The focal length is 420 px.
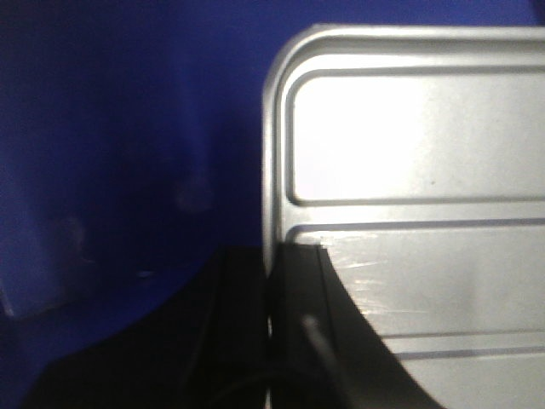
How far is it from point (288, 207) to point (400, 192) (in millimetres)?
35

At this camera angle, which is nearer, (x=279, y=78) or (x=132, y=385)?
(x=132, y=385)

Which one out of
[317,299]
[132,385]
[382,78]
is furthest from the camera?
[382,78]

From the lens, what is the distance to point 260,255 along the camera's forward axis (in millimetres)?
112

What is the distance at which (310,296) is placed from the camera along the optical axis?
8.9 centimetres

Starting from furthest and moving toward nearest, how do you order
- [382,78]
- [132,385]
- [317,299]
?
[382,78]
[317,299]
[132,385]

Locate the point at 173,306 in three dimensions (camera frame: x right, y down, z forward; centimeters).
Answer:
(-1.7, 2.3, 8.1)

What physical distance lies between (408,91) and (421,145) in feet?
0.057

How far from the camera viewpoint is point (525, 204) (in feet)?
0.429

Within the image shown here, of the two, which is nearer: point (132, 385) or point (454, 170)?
point (132, 385)

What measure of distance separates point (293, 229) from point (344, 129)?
0.034m

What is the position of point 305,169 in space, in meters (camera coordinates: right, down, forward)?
(0.013, -0.005, 0.124)

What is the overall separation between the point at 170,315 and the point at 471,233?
100 millimetres

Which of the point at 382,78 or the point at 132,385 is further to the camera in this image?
the point at 382,78

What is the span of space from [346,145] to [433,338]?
0.234 ft

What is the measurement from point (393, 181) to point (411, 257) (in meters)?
0.026

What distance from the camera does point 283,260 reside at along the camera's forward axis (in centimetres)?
10.5

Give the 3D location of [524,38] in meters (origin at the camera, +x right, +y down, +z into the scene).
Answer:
(0.070, -0.040, 0.114)

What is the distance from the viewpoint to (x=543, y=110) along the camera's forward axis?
0.131 metres

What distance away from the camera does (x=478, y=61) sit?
0.387ft

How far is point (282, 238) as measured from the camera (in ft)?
0.414

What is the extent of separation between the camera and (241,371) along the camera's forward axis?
0.071 m

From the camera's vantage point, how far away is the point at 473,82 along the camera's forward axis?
0.405 feet
